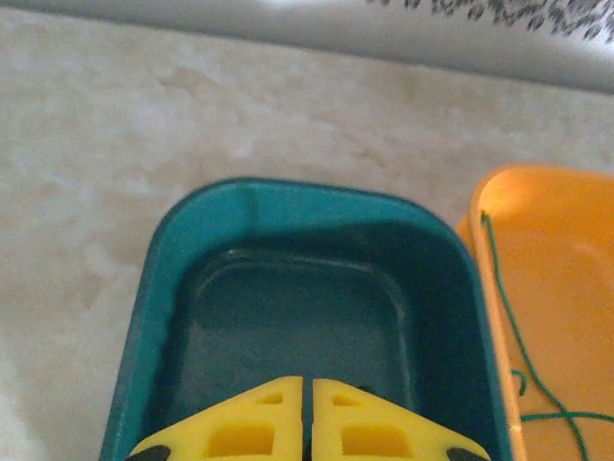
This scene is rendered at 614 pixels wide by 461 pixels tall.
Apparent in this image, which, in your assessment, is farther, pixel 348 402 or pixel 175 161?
pixel 175 161

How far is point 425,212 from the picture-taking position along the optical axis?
0.233m

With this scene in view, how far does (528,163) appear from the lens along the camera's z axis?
0.363 meters

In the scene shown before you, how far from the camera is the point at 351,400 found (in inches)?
3.12

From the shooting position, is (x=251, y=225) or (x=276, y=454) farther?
(x=251, y=225)

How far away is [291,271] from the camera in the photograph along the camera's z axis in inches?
10.53

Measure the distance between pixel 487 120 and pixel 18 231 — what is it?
36.7 centimetres

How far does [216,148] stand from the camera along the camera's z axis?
0.311 meters

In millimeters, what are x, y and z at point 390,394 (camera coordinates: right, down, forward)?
(47, 93, 242)

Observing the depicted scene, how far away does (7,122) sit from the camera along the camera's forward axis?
28.9cm

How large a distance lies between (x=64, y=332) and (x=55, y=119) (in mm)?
154

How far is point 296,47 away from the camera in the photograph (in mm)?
393

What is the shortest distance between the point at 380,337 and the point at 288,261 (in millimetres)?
73

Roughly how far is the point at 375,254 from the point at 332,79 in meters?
0.178

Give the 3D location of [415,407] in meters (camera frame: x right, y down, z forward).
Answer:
(0.061, 0.099, 0.238)

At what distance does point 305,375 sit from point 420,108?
0.247 metres

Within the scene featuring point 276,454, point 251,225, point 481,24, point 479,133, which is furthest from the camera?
point 481,24

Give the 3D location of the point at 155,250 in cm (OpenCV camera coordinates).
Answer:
(-6.8, 0.9, 19.4)

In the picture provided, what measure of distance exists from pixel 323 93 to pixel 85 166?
190mm

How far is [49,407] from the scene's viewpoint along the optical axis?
0.695 feet

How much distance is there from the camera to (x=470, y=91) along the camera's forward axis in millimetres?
395

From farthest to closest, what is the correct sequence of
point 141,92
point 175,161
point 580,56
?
point 580,56 > point 141,92 > point 175,161

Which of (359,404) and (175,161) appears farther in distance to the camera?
(175,161)
